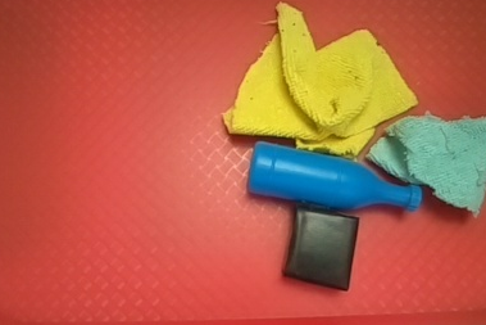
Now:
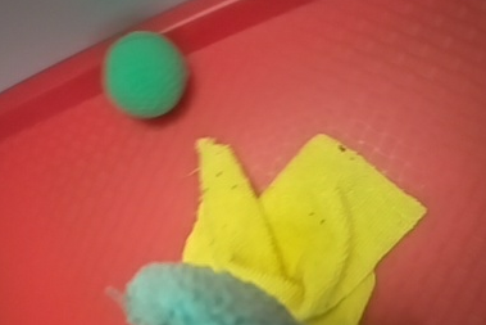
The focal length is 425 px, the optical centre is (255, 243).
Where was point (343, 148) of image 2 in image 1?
[378, 43]
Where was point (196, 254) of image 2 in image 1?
[258, 76]
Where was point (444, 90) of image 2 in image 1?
[445, 32]
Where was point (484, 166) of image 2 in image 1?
[458, 84]
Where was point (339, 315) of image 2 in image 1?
[348, 142]
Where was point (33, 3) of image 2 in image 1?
out of view
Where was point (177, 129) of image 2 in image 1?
out of view
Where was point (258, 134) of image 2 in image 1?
[320, 16]
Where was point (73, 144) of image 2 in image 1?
out of view
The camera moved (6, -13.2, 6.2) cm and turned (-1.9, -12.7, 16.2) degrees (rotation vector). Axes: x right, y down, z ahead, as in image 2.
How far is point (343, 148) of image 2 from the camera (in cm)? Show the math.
Same point in image 1: (378, 43)
Lens distortion: too large to triangulate
Depth: about 20.7 cm
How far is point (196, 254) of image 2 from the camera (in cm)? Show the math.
Same point in image 1: (258, 76)
Lens distortion: small
With the camera's turn undone = (258, 76) rotated by (1.9, 12.7, -16.2) degrees = (302, 50)
Parallax in y = 50 - 254 = -204 px
Pixels from centre = 50 - 243 = -193 px
Depth = (focal length * move down - pixels from centre * move ahead) / parallax = (425 * (-13.2) - (-193) * 6.2) / (-204) = (-5610 - (-1196.6)) / (-204) = -4413.4 / (-204) = 21.6 cm
